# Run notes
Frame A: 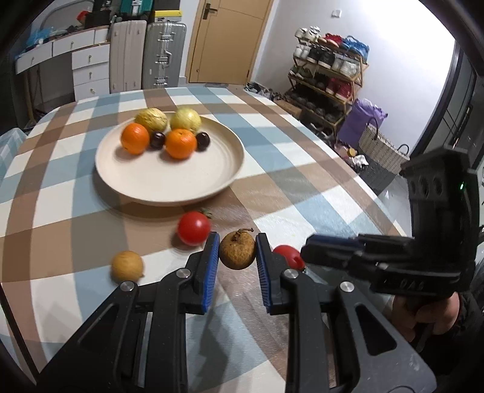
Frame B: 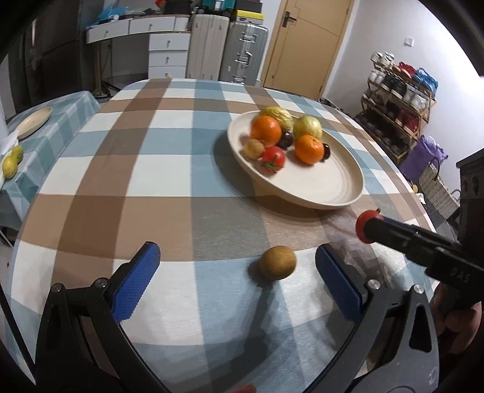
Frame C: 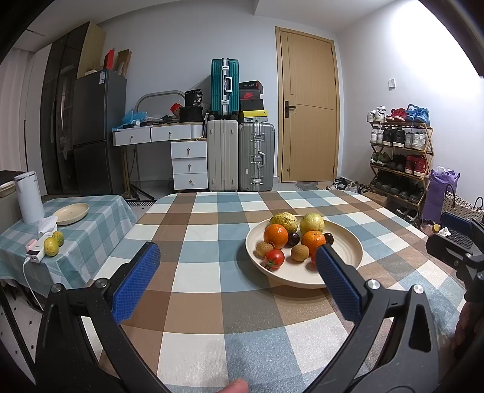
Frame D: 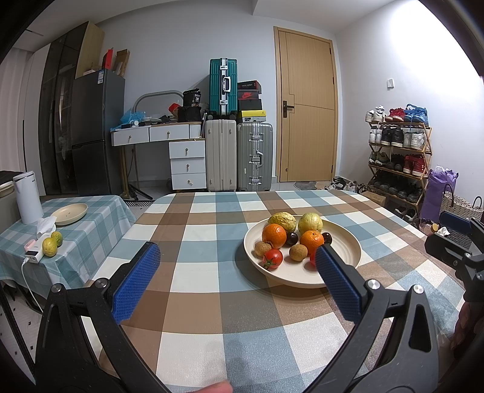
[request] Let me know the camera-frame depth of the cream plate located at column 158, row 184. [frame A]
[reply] 0.202 m.
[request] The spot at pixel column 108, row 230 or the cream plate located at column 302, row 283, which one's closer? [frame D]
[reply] The cream plate located at column 302, row 283.
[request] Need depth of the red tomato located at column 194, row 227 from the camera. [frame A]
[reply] 0.152 m.
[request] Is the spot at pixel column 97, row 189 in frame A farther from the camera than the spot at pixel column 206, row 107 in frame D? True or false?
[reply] False.
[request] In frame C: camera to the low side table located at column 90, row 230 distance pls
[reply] 0.501 m.
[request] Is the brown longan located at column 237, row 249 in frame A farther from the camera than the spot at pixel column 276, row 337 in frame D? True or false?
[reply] False.
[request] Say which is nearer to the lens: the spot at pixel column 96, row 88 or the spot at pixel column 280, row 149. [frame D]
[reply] The spot at pixel column 96, row 88.
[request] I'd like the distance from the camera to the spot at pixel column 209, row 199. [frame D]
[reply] 0.547 m.
